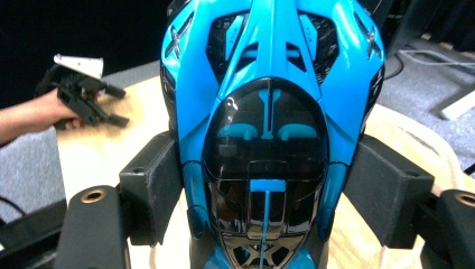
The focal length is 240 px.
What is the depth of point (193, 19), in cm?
6.9
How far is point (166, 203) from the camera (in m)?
0.08
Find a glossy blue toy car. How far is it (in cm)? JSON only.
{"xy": [272, 63], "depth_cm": 6.9}
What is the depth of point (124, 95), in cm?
55.9
